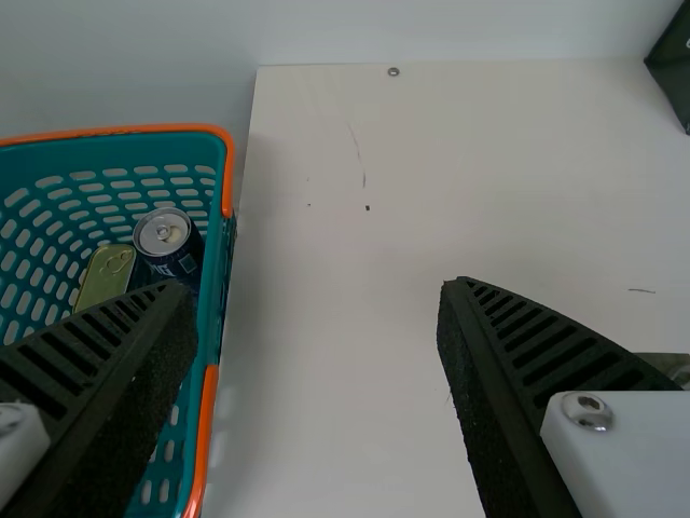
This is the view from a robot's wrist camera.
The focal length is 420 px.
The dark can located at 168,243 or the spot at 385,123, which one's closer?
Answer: dark can located at 168,243
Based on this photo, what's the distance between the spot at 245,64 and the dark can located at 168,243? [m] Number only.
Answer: 0.268
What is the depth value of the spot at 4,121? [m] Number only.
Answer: 0.567
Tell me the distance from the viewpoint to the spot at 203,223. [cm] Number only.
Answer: 52.5
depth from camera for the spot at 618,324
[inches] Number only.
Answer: 14.0
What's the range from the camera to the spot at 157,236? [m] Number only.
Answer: 0.393
